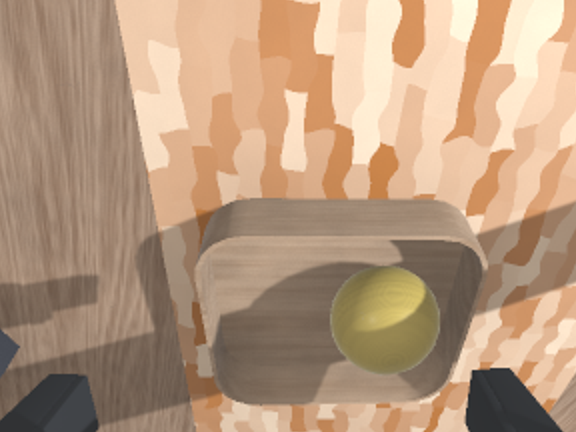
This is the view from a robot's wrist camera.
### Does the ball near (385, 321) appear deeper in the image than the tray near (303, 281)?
No.

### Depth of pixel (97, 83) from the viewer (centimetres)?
Around 20.5 cm.

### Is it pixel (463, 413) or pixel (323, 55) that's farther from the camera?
It's pixel (463, 413).

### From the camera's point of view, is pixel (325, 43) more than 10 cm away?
Yes.

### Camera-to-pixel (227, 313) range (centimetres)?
27.1 cm.

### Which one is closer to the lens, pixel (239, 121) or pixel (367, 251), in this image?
Pixel (239, 121), I think.

